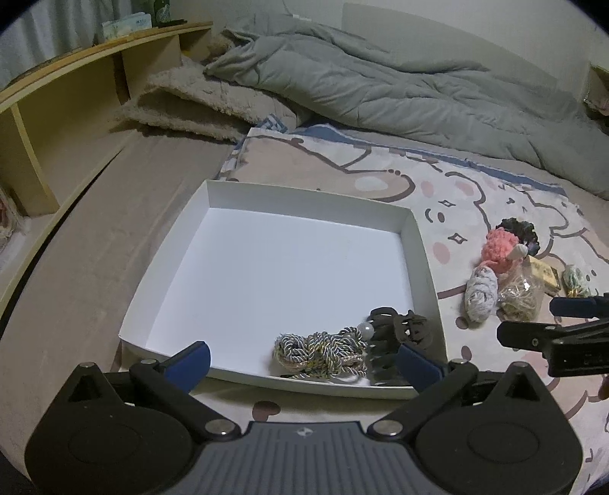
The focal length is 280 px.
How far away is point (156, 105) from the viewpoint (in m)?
0.57

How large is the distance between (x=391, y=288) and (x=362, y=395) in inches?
6.14

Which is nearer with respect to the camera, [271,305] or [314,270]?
[271,305]

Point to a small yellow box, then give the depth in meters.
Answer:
[544,274], 0.350 meters

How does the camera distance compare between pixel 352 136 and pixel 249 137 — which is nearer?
pixel 249 137

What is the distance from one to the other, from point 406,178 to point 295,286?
345 mm

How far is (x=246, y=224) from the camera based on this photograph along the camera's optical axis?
0.41 m

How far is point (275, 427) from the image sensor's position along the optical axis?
0.202 feet

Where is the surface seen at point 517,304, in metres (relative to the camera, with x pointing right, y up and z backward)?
(0.290, -0.035, -0.305)

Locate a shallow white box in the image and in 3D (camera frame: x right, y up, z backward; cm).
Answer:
[289,267], at (-1.8, 1.4, -36.2)

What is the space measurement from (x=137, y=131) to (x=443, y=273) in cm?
80.2

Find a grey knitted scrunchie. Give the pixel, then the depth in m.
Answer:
(482,293), 0.303 m

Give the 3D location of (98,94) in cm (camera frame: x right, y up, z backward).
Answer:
(-69.3, 62.1, -61.6)

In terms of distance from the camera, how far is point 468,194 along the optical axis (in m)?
0.51

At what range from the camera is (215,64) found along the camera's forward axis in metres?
0.51

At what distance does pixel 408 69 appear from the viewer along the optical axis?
78.4cm

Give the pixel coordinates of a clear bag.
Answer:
(520, 297)

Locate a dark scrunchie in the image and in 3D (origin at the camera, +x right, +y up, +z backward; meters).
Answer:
[520, 229], at (0.380, 0.087, -0.389)

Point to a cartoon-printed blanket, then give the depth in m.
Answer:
(381, 179), 0.515 m

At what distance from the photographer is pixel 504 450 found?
0.139 feet

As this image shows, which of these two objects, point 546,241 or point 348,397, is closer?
point 348,397

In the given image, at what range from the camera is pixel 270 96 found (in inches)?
24.08

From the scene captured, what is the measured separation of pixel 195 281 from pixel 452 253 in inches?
14.71
